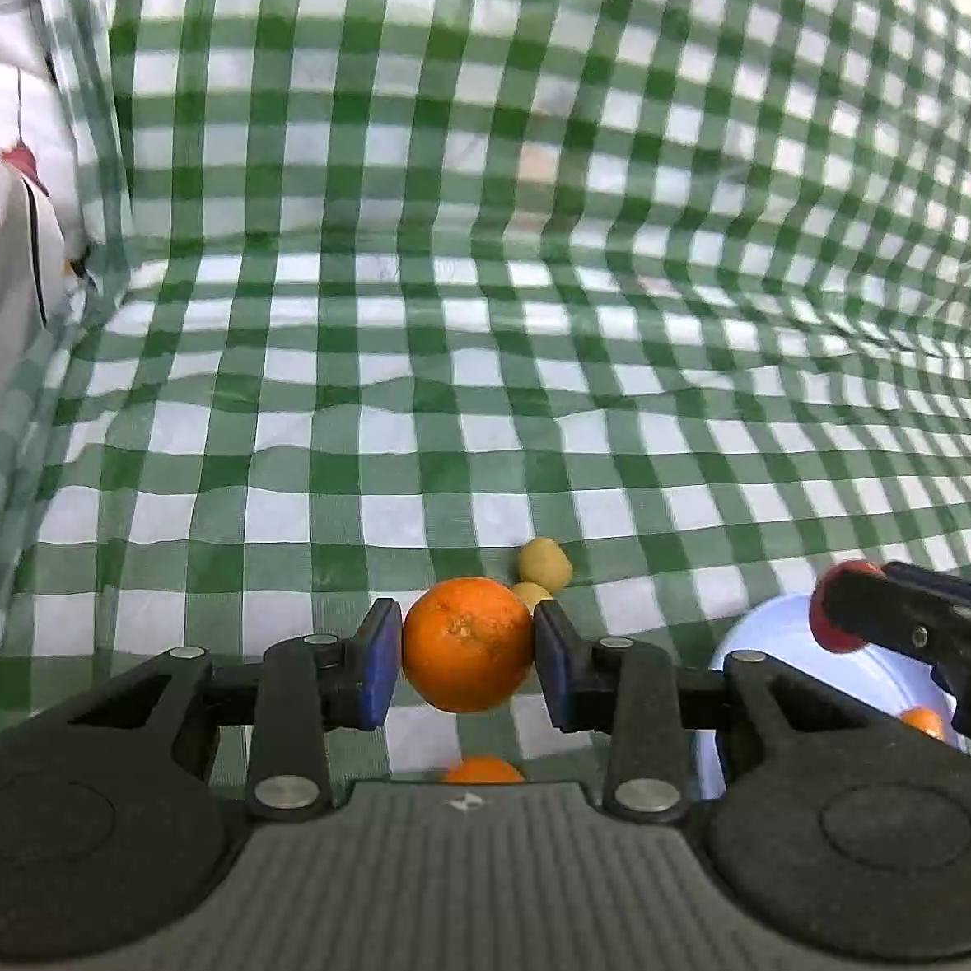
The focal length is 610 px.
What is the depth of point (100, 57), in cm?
28.8
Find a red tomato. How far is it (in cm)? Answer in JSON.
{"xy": [828, 635], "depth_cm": 14.2}
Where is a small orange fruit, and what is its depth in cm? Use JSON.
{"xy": [467, 638], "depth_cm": 13.3}
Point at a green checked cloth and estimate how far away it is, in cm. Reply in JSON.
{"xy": [682, 252], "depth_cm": 52.8}
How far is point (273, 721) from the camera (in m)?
0.074
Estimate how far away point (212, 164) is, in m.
0.387
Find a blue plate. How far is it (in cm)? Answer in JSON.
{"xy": [892, 683], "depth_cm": 29.5}
